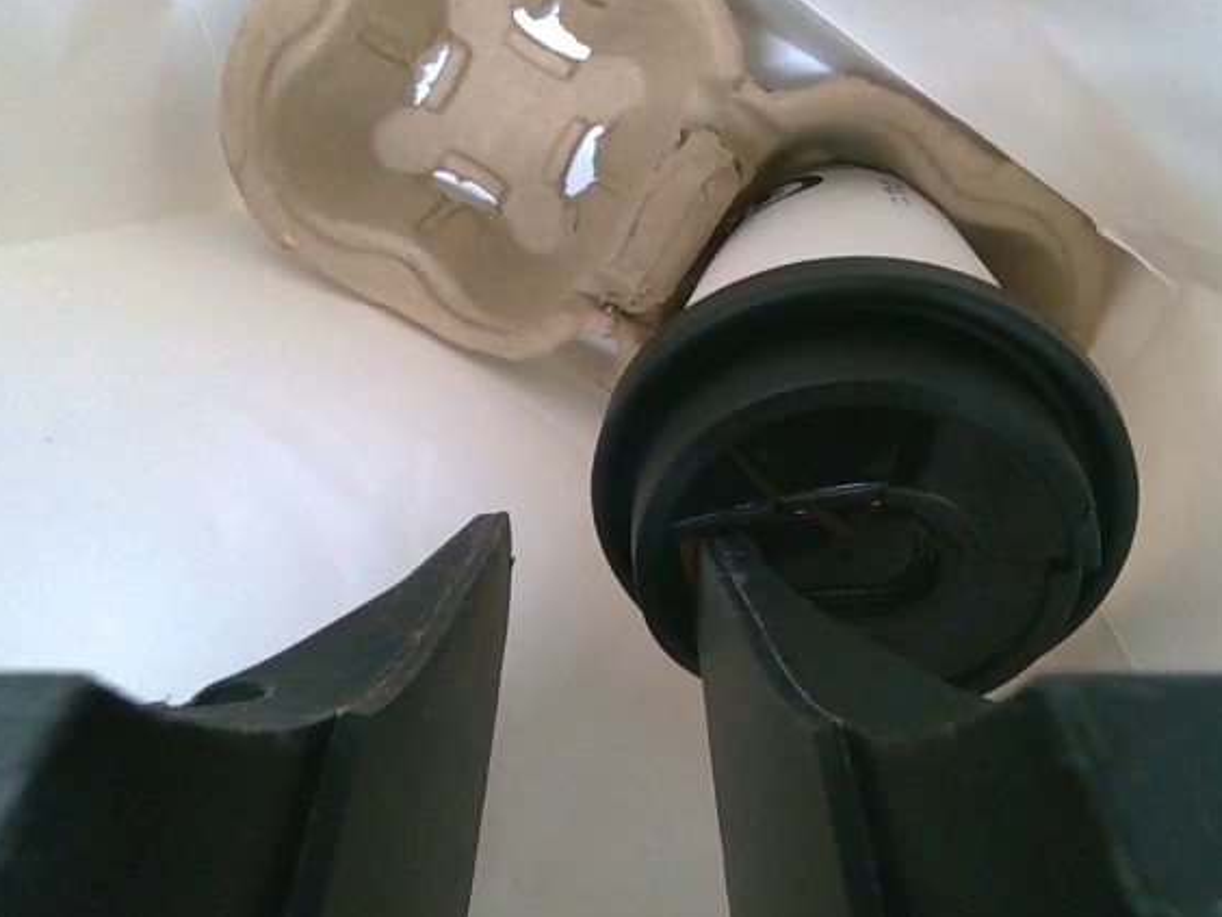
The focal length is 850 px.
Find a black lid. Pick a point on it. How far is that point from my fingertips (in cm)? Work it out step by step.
Where the fingertips would meet: at (598, 546), depth: about 14.9 cm
Black lid: at (863, 417), depth: about 13.4 cm
Ahead = object depth - fingertip depth = 13.4 - 14.9 = -1.5 cm
Right of the fingertips: about 4.2 cm
Down from the fingertips: about -2.2 cm
Straight-line distance = sqrt(ahead^2 + right^2 + down^2) = sqrt((-1.5)^2 + 4.2^2 + (-2.2)^2) = 5.0 cm
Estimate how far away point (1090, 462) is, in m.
0.140
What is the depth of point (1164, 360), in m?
0.246
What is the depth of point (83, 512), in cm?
28.8
